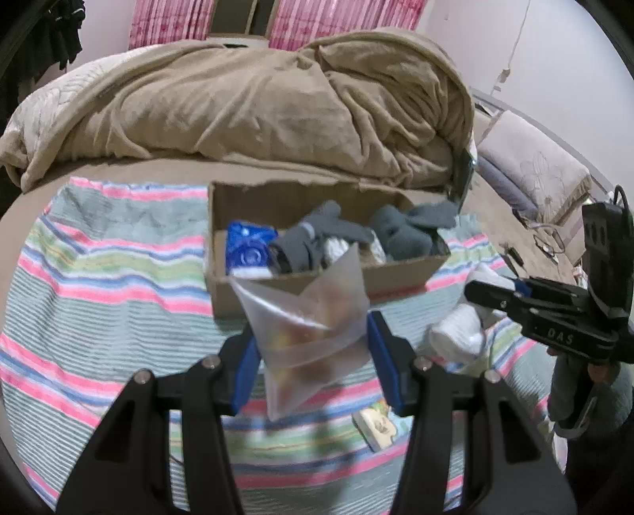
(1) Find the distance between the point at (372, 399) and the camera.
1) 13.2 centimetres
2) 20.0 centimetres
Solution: 2
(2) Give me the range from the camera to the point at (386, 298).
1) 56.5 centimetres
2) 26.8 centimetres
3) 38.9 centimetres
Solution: 2
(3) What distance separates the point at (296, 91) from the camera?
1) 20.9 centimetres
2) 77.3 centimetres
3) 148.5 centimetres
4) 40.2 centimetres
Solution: 4
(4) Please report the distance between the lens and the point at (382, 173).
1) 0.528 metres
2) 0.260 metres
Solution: 1
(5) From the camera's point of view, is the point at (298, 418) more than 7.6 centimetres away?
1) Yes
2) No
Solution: 1
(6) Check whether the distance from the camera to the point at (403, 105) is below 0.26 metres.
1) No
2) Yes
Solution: 1
